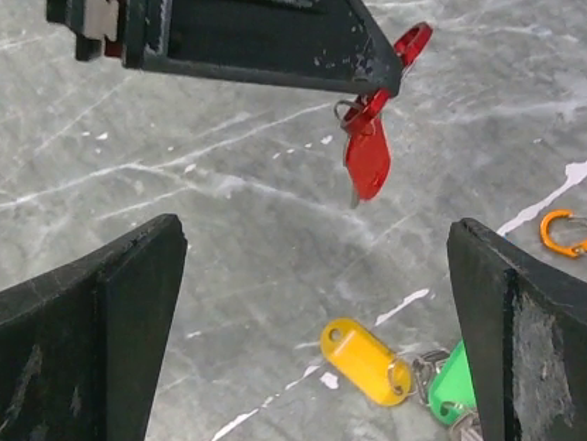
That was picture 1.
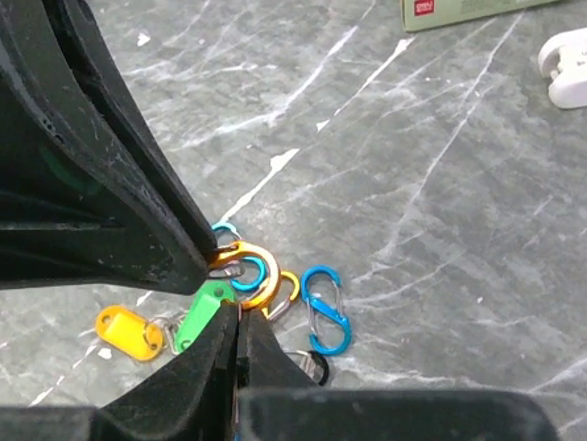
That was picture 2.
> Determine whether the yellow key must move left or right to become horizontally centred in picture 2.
right
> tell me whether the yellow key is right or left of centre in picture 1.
right
